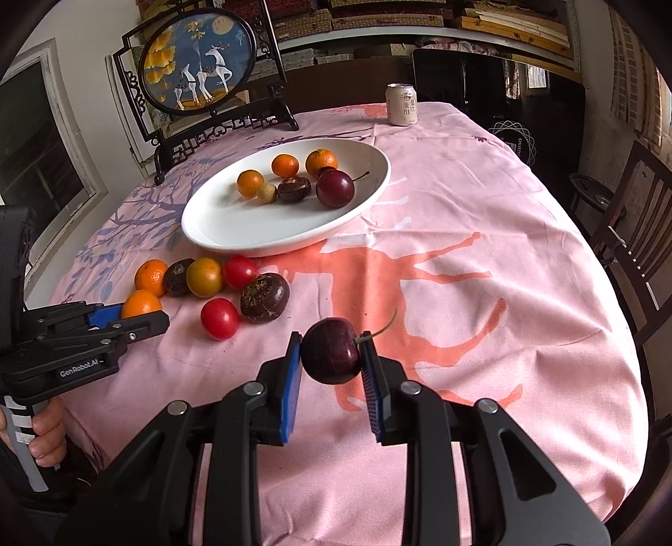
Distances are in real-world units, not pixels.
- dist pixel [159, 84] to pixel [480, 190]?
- 71.4 cm
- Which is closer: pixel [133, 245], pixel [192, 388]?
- pixel [192, 388]
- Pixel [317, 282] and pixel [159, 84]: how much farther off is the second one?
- 18.2 cm
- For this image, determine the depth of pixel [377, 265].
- 20.8 cm
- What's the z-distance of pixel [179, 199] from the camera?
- 39.5 cm
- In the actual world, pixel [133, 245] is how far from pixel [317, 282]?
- 33.1 cm
